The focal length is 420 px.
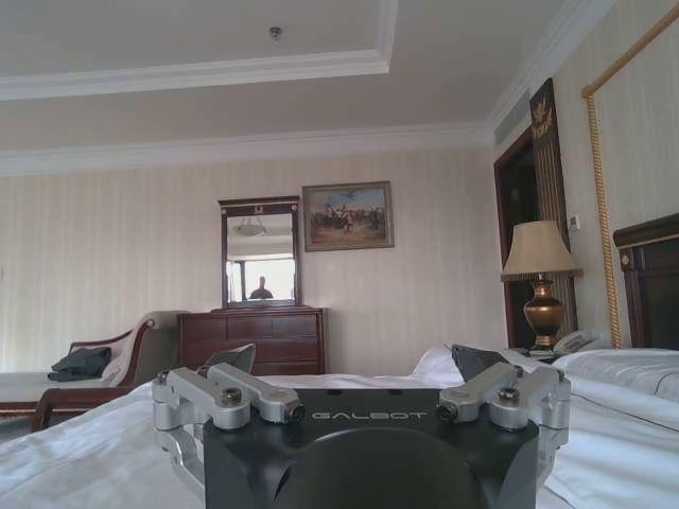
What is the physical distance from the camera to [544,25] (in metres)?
2.459

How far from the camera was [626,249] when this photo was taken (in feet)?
5.999

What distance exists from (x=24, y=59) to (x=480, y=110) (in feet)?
11.095

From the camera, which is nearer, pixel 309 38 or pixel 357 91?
pixel 309 38

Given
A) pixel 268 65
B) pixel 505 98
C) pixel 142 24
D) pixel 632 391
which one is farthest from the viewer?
pixel 505 98

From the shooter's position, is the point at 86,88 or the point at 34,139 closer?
the point at 86,88

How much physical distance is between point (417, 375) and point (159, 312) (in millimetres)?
2193

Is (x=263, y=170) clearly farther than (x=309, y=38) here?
Yes

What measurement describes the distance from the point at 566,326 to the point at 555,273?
46.7 cm

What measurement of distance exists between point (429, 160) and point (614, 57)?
1879 mm

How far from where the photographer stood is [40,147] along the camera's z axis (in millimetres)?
3866

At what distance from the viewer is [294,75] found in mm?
2891

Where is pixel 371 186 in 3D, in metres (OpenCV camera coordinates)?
(0.334, -0.645, 3.773)

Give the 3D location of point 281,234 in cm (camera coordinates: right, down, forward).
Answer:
(-47.7, -20.0, 373.2)

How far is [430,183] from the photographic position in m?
3.752

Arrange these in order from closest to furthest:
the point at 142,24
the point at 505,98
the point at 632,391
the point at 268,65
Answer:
the point at 632,391 → the point at 142,24 → the point at 268,65 → the point at 505,98

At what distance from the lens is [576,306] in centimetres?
241.3

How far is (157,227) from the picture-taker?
3844 millimetres

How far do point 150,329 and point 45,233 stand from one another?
5.873 ft

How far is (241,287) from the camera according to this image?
145.68 inches

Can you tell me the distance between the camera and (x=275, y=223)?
3745 millimetres

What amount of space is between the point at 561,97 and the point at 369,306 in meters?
2.119

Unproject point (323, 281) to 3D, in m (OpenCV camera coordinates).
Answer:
(-0.106, 0.217, 3.711)
